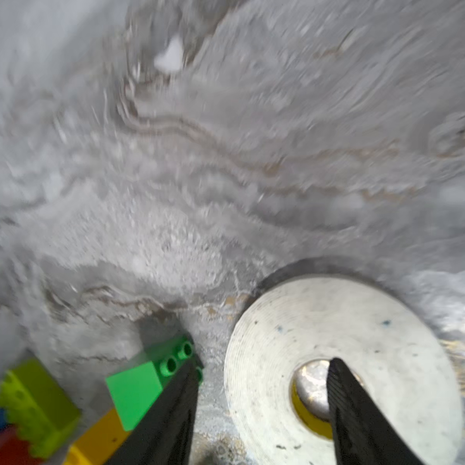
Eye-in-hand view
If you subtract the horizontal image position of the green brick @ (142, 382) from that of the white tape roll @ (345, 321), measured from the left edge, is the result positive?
yes
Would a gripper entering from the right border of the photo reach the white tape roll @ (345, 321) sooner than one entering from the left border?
yes
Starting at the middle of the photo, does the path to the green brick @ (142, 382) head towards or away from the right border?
away from
